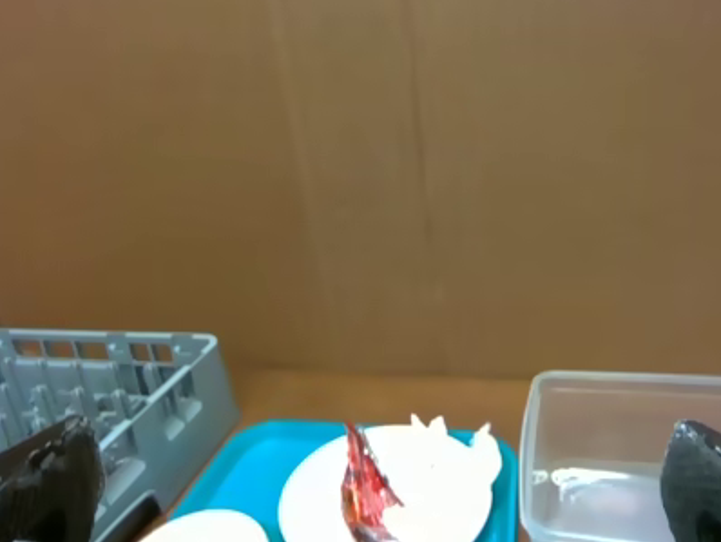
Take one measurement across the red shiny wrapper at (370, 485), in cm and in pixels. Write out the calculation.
True size ≈ 4.5 cm
Edge pixels: (342, 500), (386, 478)
Size in the image = √((386 − 342)² + (500 − 478)²) = 49 px
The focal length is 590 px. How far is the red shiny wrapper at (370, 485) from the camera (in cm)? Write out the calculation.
Distance from the camera = focal length × true size / size in the image = 590 × 4.5 / 49 = 54.2 cm
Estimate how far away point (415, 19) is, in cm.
58.1
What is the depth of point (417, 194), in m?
0.65
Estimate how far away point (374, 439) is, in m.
0.59
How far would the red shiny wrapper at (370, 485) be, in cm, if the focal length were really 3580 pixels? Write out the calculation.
Distance from the camera = focal length × true size / size in the image = 3580 × 4.5 / 49 = 328.8 cm
